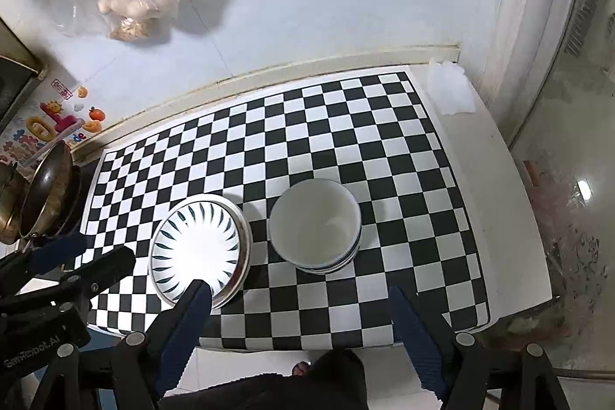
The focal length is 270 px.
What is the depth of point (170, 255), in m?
0.429
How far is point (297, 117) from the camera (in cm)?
51.8
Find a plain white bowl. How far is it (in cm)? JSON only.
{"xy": [316, 217], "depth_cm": 34.2}
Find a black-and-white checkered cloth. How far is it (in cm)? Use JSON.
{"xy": [365, 132], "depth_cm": 46.7}
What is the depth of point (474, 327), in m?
0.297
